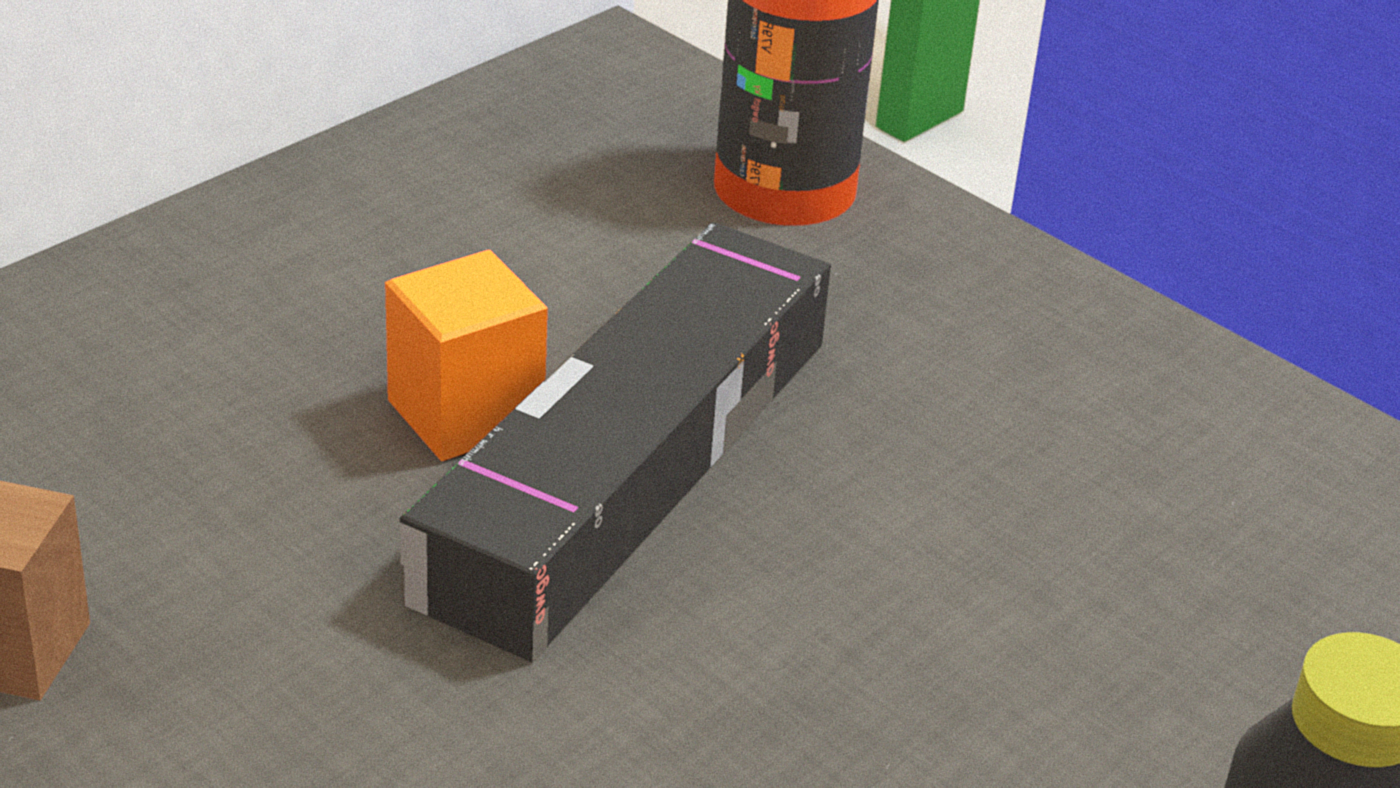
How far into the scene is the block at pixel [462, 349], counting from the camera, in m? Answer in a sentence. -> The block at pixel [462, 349] has a depth from the camera of 0.733m.
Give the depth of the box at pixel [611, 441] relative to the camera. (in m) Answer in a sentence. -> The camera sees the box at pixel [611, 441] at a depth of 0.713m.
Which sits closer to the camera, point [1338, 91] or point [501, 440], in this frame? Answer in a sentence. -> Between point [501, 440] and point [1338, 91], the nearer to the camera turns out to be point [501, 440].
